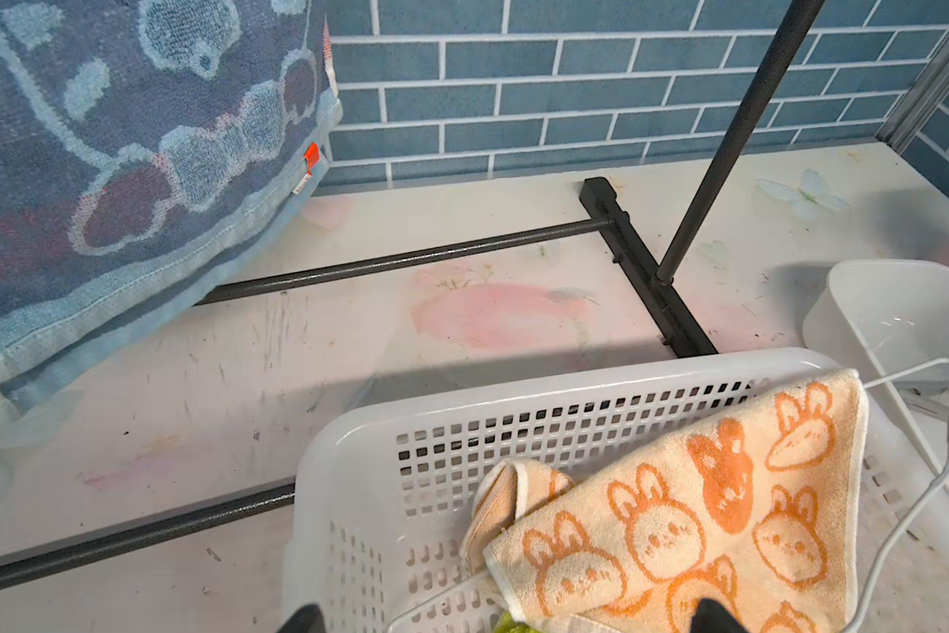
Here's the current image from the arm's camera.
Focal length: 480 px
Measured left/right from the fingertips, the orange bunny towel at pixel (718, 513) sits 128 millimeters right.
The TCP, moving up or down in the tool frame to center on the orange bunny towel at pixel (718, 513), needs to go 138 millimeters down.
